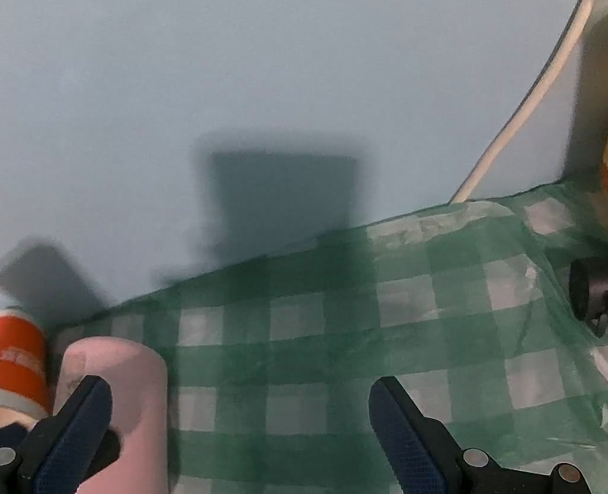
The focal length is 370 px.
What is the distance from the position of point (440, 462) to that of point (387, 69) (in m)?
0.163

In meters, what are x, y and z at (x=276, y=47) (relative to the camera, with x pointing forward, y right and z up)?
(0.147, -0.009, 0.089)

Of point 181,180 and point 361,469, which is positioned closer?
point 361,469

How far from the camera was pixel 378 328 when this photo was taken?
21.3 cm

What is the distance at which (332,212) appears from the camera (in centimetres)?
23.7

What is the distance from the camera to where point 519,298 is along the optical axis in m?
0.194

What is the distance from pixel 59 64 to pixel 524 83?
24.0cm

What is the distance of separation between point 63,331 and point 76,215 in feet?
0.504

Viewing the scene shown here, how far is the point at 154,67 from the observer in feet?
0.468

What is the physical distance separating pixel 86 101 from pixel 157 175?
0.198 feet

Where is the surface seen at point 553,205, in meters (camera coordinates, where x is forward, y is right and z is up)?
(0.217, 0.178, 0.034)

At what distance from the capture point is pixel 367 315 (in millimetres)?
220

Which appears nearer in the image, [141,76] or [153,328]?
[141,76]

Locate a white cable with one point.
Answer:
[531,101]

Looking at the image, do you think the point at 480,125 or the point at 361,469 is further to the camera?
the point at 480,125

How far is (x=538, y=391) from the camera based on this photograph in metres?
0.161

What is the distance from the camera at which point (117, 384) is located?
16.9 centimetres

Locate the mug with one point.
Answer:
[121,423]

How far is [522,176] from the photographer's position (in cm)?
22.3
